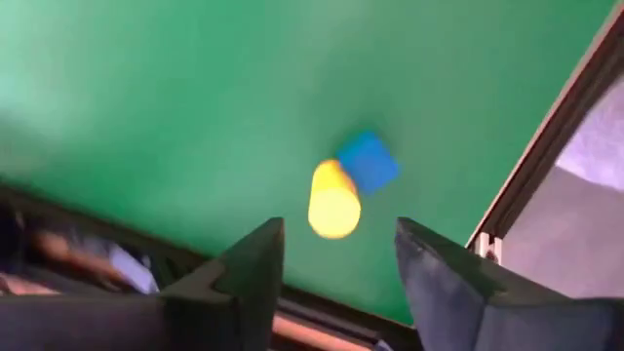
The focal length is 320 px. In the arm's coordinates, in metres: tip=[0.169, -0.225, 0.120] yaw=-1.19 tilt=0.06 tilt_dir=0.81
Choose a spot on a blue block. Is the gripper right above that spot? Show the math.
Blue block: pixel (369, 165)
Going straight down, the gripper lands at: (332, 152)
Offset right in the image ≈ 0.024 m
Offset up in the image ≈ -0.002 m
Image right, in the arm's axes = (cos(yaw), sin(yaw)) = (cos(-1.19), sin(-1.19)) = (0.372, -0.928)
Image up, in the arm's axes = (-sin(yaw), cos(yaw)) = (0.928, 0.372)
Move = offset right × image right + offset up × image up = 0.024 × (0.372, -0.928) + (-0.002) × (0.928, 0.372) = (0.007, -0.023) m
Goal = tip + move = (0.169, -0.225) + (0.007, -0.023) = (0.176, -0.248) m
Distance to move = √(0.007² + (-0.023)²) = 0.024 m
Lined up (within 0.02 m)? 0.024 ≥ 0.02, so no
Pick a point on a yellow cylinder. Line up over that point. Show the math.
Yellow cylinder: pixel (334, 209)
Going straight down, the gripper lands at: (332, 152)
Offset right in the image ≈ 0.001 m
Offset up in the image ≈ -0.020 m
Image right, in the arm's axes = (cos(yaw), sin(yaw)) = (cos(-1.19), sin(-1.19)) = (0.372, -0.928)
Image up, in the arm's axes = (-sin(yaw), cos(yaw)) = (0.928, 0.372)
Move = offset right × image right + offset up × image up = 0.001 × (0.372, -0.928) + (-0.020) × (0.928, 0.372) = (-0.018, -0.008) m
Goal = tip + move = (0.169, -0.225) + (-0.018, -0.008) = (0.151, -0.233) m
Distance to move = √((-0.018)² + (-0.008)²) = 0.01970 m
Lined up before moving (within 0.02 m)? 0.01970 < 0.02, so yes
